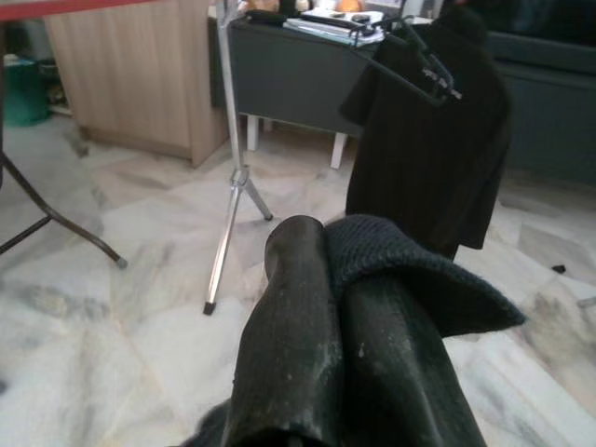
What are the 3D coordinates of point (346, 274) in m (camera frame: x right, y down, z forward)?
(0.008, 0.008, 0.064)

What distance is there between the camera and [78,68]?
1.375m

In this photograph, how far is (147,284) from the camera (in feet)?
3.358

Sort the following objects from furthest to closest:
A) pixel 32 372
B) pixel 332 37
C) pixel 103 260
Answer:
pixel 332 37 > pixel 103 260 > pixel 32 372

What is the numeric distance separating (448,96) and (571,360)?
2.780 ft

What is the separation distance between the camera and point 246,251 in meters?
1.180

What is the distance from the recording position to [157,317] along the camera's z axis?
948 mm

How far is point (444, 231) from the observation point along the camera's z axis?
0.692 meters

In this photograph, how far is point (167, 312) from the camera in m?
0.961

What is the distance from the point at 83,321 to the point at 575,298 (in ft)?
4.719

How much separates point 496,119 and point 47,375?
1011 millimetres

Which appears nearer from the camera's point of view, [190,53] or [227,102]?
[227,102]

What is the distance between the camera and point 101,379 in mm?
812

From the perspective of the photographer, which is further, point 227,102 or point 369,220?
point 227,102

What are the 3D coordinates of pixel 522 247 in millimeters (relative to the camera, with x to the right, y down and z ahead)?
(809, 77, 1367)

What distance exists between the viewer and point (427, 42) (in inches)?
23.87

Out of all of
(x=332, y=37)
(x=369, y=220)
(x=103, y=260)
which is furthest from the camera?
(x=332, y=37)

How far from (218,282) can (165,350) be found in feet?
0.677

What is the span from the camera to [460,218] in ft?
2.171

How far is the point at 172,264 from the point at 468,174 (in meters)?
0.833

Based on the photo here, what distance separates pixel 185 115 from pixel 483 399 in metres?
1.308

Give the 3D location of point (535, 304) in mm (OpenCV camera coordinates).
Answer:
(715, 239, 1146)

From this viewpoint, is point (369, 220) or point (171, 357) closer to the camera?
point (369, 220)
